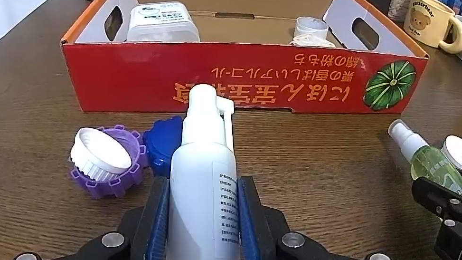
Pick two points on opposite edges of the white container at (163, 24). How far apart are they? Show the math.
True size ≈ 5.9 cm
Opposite edges: (129, 22), (193, 22)
Size in the image = 193 - 129 = 64 px
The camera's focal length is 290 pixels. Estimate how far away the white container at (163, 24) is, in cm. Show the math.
Depth = focal length · true size / size in the image = 290 · 5.9 / 64 = 26.7 cm
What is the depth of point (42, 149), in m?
0.213
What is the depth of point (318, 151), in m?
0.218
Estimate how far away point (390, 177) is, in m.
0.195
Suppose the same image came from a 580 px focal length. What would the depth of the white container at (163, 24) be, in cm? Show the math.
Depth = focal length · true size / size in the image = 580 · 5.9 / 64 = 53.5 cm
